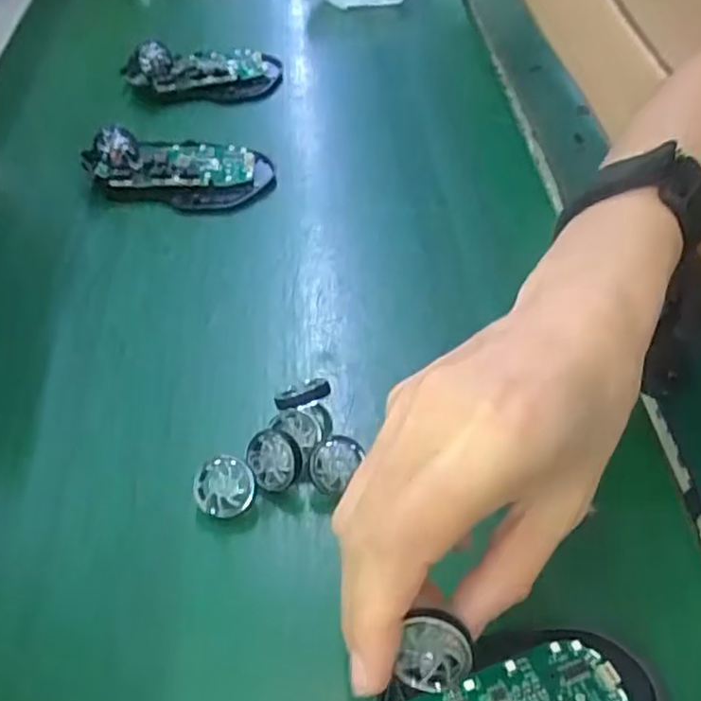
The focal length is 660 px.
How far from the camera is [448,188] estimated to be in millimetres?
472

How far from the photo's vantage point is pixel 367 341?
1.185ft

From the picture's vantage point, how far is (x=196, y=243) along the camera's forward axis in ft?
1.402

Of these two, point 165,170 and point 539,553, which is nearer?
point 539,553

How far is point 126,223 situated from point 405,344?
203 mm

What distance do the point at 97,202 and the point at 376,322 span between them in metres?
0.213

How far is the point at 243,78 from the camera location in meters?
0.574

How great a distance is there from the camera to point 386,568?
158 mm

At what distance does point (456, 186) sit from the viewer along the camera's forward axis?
1.552 feet

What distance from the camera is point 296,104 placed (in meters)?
0.562

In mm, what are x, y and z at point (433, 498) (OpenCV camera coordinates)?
(21, 39, 162)

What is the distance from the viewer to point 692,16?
27.40 inches

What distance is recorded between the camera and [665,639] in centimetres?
31.1

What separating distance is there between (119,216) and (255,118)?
0.141m

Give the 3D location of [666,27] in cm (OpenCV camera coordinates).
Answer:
(30.9, -29.9, 69.8)

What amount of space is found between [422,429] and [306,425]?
0.420ft

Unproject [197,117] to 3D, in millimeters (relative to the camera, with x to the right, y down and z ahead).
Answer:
(-108, -159, 529)

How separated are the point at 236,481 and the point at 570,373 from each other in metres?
0.152

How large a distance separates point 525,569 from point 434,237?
0.275m
